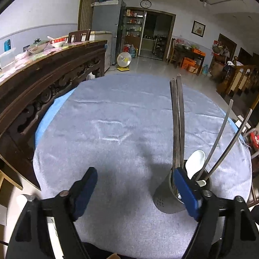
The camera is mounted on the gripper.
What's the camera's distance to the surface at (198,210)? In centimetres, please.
5.6 cm, roughly.

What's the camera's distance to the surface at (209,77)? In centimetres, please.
365.5 cm, roughly.

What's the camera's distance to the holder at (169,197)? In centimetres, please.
16.2 cm, roughly.

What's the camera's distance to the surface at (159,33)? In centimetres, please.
365.9 cm, roughly.

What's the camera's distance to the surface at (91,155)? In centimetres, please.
29.2 cm, roughly.

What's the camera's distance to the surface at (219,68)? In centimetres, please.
317.2 cm, roughly.

